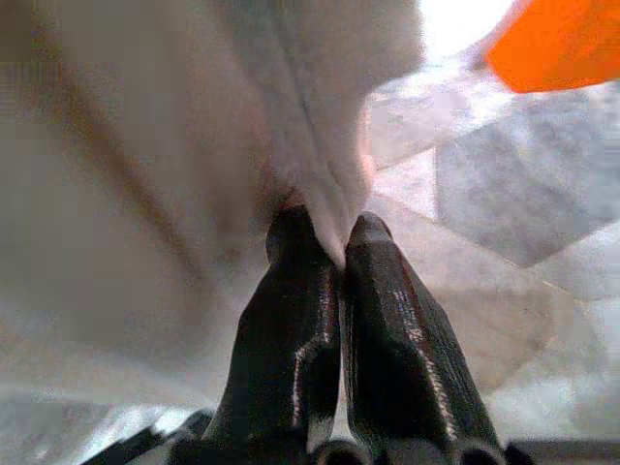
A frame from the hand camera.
Compare the depth of the surface at <565, 355> and the surface at <601, 225>. Which is farther?
[a] the surface at <601, 225>
[b] the surface at <565, 355>
=> [a]
Estimate the distance from the camera to the surface at <548, 334>.
[a] 71.2 centimetres
[b] 122.4 centimetres
=> [a]
What is the Euclidean distance between the surface at <472, 187> and the surface at <459, 92>?
[a] 48.7 centimetres
[b] 94.1 centimetres
[c] 25.2 centimetres
[d] 182.0 centimetres
=> [c]
